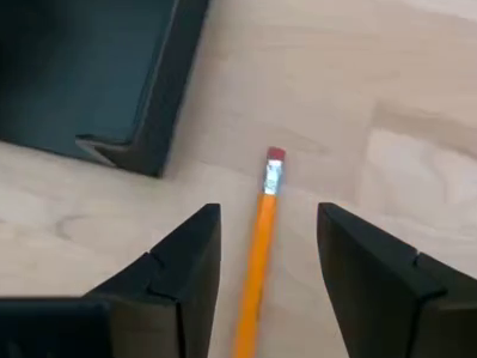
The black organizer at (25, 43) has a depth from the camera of 175 millimetres.
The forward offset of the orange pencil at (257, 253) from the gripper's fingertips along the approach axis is 32 millimetres.
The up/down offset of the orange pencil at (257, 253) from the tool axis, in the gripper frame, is 34 millimetres down.
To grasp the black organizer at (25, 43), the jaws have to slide left.
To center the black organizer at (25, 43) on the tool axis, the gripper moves 104 millimetres left and 41 millimetres up.
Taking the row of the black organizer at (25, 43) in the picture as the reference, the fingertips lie below it.
